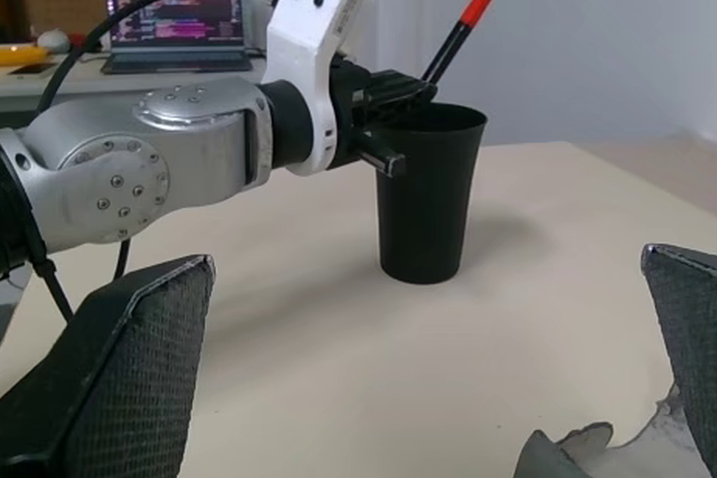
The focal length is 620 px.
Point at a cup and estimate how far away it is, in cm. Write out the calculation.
Pixel: (422, 202)
Endpoints: (377, 183), (467, 200)
Size in the image = √((467 - 377)² + (200 - 183)²) = 92 px
Physical size ≈ 6.2 cm
Depth = focal length · physical size / size in the image = 620 · 6.2 / 92 = 41.8 cm
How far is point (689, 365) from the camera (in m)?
0.087
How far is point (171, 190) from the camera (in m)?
0.285
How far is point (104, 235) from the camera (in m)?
0.272
